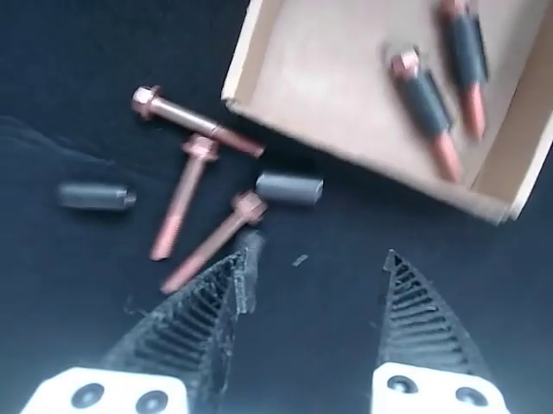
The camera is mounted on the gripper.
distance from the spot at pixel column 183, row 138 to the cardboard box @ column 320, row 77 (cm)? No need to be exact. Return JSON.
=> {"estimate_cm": 9}
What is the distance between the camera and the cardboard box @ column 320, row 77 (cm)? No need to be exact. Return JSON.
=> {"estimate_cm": 22}
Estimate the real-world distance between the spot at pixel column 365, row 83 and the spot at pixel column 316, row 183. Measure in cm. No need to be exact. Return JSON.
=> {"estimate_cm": 6}
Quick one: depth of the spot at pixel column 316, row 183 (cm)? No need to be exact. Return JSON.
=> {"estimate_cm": 22}
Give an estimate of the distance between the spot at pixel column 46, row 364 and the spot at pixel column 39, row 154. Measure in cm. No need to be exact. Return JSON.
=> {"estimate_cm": 14}
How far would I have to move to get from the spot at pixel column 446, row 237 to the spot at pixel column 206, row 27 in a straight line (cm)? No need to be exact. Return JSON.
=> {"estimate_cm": 19}
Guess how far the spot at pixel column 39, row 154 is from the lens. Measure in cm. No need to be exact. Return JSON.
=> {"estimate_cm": 24}
